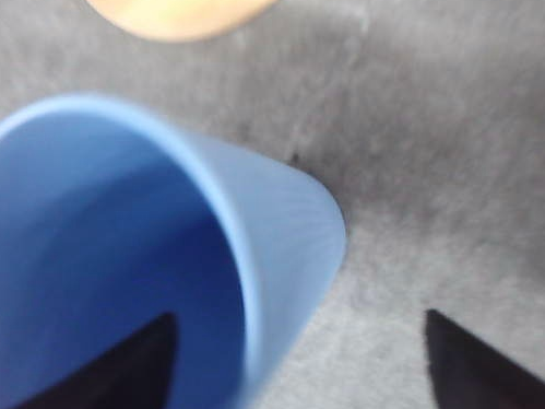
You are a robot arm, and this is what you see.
The cup located at x=104, y=277 and point x=1, y=211 differ in depth, and the closer of them is point x=1, y=211.
The estimated depth of point x=508, y=385 from the camera is 8.5cm.
Of the pair point x=402, y=250 and point x=478, y=380, the one farther out is point x=402, y=250.
Between point x=123, y=156 and point x=430, y=260, the one that comes first in depth is point x=123, y=156.
Point x=104, y=119 sits 11.0cm from the camera.
